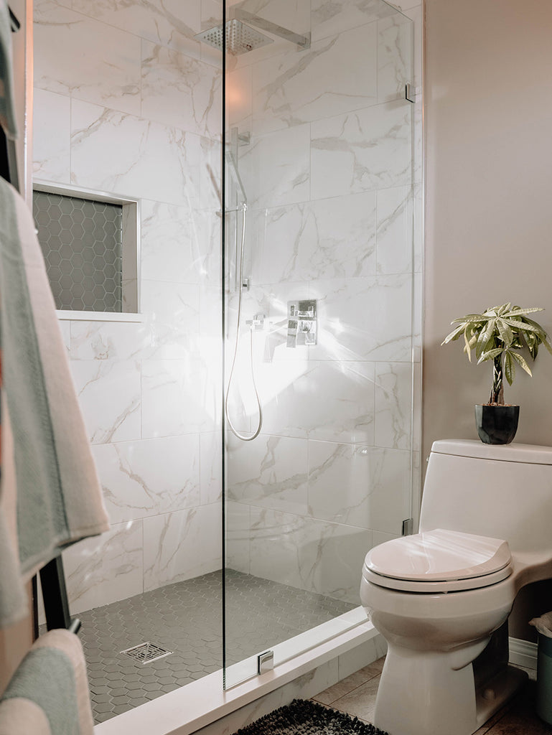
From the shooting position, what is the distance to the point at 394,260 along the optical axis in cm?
246

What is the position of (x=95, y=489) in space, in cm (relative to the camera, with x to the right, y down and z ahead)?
(-22, 15, 79)

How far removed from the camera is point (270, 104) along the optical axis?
2045mm

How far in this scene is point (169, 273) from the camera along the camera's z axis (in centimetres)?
302

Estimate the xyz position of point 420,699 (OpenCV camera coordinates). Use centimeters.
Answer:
(41, 93, 180)

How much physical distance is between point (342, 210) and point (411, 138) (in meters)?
0.54

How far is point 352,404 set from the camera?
233 centimetres

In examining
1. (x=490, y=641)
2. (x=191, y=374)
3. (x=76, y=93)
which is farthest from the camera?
(x=191, y=374)

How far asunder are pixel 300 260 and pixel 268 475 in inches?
28.3

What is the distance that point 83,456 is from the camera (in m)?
0.79

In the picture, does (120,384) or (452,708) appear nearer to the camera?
(452,708)

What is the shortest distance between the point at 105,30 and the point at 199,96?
56cm

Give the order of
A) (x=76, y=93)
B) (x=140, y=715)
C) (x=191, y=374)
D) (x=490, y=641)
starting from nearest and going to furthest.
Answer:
(x=140, y=715), (x=490, y=641), (x=76, y=93), (x=191, y=374)

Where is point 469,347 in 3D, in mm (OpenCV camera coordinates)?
(662, -68, 2203)

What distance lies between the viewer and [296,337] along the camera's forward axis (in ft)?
7.04

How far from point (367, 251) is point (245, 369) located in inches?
27.7

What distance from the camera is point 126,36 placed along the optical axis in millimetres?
2799

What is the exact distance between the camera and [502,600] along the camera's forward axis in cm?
180

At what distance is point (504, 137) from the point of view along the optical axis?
7.58 ft

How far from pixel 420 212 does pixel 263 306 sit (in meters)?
0.90

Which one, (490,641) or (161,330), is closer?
(490,641)

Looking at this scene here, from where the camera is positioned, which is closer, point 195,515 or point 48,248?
point 48,248

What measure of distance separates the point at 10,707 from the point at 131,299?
2.27 m
